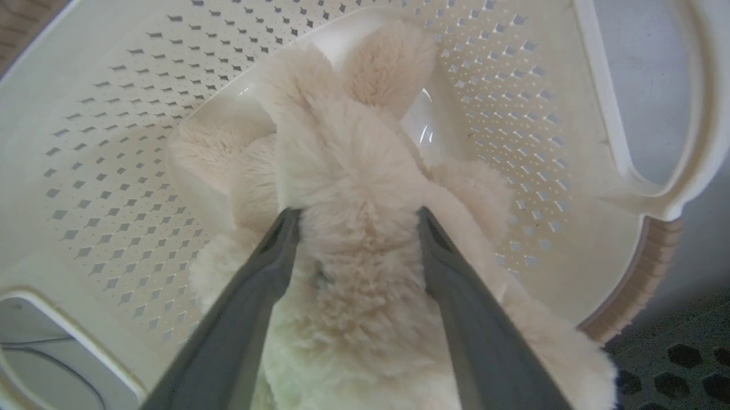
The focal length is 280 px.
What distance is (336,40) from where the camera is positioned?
0.21 m

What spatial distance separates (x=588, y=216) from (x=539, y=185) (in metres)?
0.04

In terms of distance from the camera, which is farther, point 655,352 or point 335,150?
point 655,352

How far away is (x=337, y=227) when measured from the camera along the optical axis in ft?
0.36

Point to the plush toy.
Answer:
(353, 143)

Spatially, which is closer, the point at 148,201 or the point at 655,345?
the point at 148,201

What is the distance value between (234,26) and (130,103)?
82 mm

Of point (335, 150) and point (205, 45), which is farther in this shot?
point (205, 45)

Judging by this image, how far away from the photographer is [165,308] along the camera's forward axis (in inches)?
7.80

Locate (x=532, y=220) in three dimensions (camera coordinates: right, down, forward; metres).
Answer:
(0.111, 0.014, 0.178)

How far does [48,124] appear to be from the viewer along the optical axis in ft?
0.44

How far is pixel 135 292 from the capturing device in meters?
0.19

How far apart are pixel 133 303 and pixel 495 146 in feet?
0.90

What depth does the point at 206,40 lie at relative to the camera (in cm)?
15.5

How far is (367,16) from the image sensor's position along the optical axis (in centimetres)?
19.7

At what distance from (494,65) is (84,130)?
0.24m

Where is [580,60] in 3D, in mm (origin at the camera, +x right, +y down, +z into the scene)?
(90, -57, 110)

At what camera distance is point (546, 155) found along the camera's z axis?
15.6 centimetres
